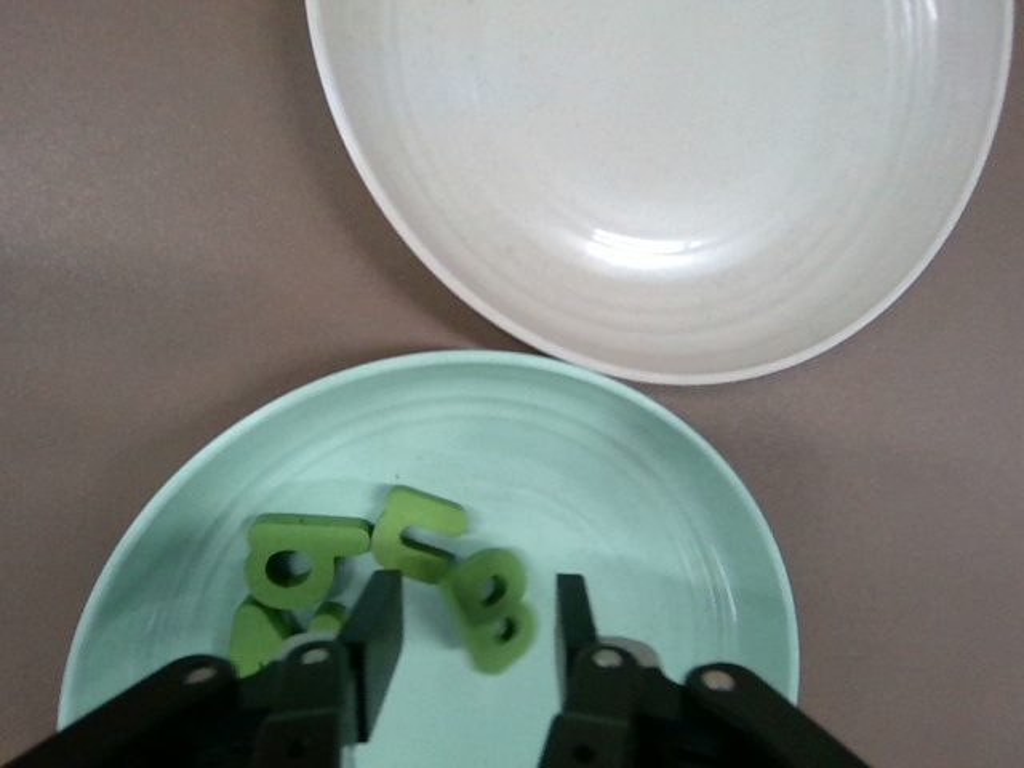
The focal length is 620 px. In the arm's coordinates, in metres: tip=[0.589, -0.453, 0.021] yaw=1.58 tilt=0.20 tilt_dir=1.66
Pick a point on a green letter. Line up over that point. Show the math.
Green letter: pixel (488, 605)
Spot straight below the gripper: (478, 625)
Offset right in the picture ≈ 0.002 m
Offset up in the picture ≈ 0.009 m
Picture right, in the arm's axes = (cos(yaw), sin(yaw)) = (cos(1.58), sin(1.58)) = (-0.009, 1.000)
Picture up, in the arm's axes = (-sin(yaw), cos(yaw)) = (-1.000, -0.009)
Move = offset right × picture right + offset up × picture up = 0.002 × (-0.009, 1.000) + 0.009 × (-1.000, -0.009) = (-0.009, 0.002) m
New position = tip + move = (0.589, -0.453) + (-0.009, 0.002) = (0.580, -0.451) m
Distance to move = √((-0.009)² + 0.002²) = 0.009 m
Lined up to begin with (within 0.02 m)? 0.009 < 0.02, so yes
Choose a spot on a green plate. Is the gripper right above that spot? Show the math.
Green plate: pixel (640, 479)
Spot straight below the gripper: (478, 625)
Offset right in the picture ≈ 0.052 m
Offset up in the picture ≈ 0.034 m
Picture right, in the arm's axes = (cos(yaw), sin(yaw)) = (cos(1.58), sin(1.58)) = (-0.009, 1.000)
Picture up, in the arm's axes = (-sin(yaw), cos(yaw)) = (-1.000, -0.009)
Move = offset right × picture right + offset up × picture up = 0.052 × (-0.009, 1.000) + 0.034 × (-1.000, -0.009) = (-0.034, 0.052) m
New position = tip + move = (0.589, -0.453) + (-0.034, 0.052) = (0.555, -0.401) m
Distance to move = √((-0.034)² + 0.052²) = 0.062 m
Lined up (within 0.02 m)? 0.062 ≥ 0.02, so no
